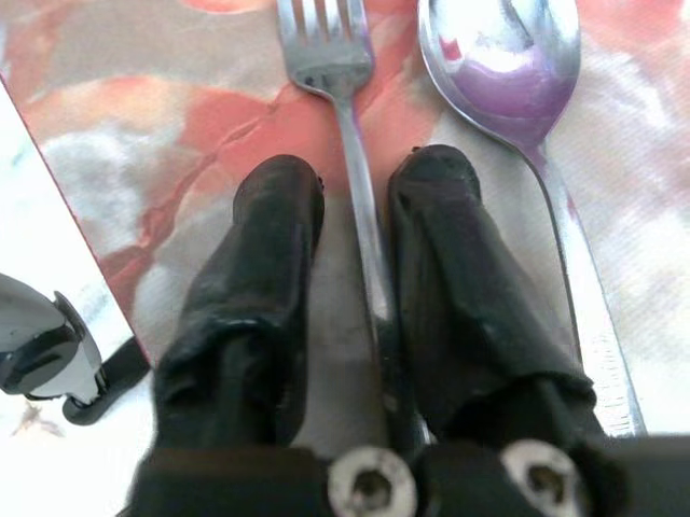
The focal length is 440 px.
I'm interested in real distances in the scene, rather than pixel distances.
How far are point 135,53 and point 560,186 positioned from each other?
0.122 meters

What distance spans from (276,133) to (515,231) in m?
0.064

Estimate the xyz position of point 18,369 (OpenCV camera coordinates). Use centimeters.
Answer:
(-29.0, 10.3, 38.3)

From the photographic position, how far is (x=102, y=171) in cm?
10.8

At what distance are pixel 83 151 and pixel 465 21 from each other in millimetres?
106

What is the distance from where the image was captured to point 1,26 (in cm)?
13.6

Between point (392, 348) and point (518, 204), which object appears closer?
point (392, 348)

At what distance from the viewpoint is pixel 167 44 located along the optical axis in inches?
4.93

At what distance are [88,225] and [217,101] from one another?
0.147 feet

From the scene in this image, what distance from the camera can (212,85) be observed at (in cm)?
11.7

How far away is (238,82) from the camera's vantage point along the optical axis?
0.381 ft

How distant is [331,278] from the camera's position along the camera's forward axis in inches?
3.85

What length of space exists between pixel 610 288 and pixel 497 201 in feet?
0.103

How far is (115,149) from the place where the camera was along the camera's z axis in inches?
4.36

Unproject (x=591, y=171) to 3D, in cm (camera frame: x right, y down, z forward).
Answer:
(5.8, -1.9, 10.0)

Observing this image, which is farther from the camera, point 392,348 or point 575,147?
point 575,147

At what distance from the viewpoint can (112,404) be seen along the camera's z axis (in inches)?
27.14

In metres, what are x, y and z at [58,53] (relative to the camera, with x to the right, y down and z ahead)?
(-0.085, -0.060, 0.129)

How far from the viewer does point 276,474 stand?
0.177 ft
